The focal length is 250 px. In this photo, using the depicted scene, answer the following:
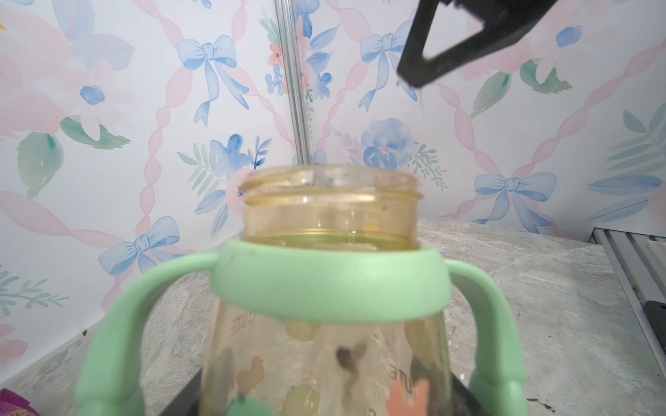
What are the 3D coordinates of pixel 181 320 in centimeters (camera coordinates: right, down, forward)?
(-25.0, 17.4, 39.4)

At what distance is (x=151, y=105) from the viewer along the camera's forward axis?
0.462 metres

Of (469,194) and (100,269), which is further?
(469,194)

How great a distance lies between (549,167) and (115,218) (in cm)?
81.8

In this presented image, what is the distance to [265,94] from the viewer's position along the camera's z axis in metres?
0.681

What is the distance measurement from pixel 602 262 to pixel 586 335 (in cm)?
16.7

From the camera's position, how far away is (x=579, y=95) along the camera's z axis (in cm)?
43.3

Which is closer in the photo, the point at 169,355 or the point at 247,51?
the point at 169,355

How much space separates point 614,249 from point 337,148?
61.3 cm

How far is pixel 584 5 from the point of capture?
39.5cm

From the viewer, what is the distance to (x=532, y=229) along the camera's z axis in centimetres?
54.6

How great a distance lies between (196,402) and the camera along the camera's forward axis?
0.063 meters

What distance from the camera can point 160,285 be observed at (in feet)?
0.212

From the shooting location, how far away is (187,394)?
66mm

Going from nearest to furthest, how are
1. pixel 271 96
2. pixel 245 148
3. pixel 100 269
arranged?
pixel 100 269 < pixel 245 148 < pixel 271 96

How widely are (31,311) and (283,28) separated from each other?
75.3 cm

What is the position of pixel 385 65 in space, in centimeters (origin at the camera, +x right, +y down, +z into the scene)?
(11.8, -30.3, 57.9)
